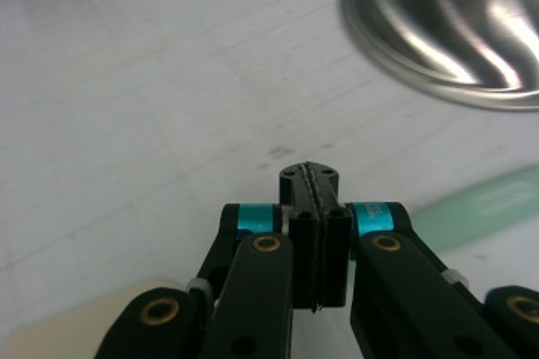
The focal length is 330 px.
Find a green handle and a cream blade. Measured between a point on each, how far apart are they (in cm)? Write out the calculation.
Green handle: at (496, 202), depth ≈ 12.2 cm
Cream blade: at (68, 337), depth ≈ 10.8 cm
Offset across the image ≈ 15.9 cm
Depth offset = 12.2 - 10.8 = 1.4 cm
Straight-line distance = sqrt(offset across the image^2 + depth offset^2) = sqrt(15.9^2 + 1.4^2) = 16.0 cm
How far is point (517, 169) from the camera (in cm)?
12.8
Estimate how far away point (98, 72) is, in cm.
16.8
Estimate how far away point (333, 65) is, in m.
0.160
